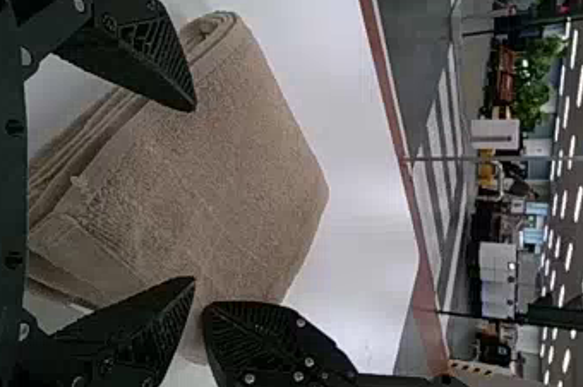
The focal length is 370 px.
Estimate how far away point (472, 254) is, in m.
7.762
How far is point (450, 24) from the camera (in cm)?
564.1
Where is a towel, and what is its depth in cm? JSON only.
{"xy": [175, 194], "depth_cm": 20.7}
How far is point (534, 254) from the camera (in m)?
7.683
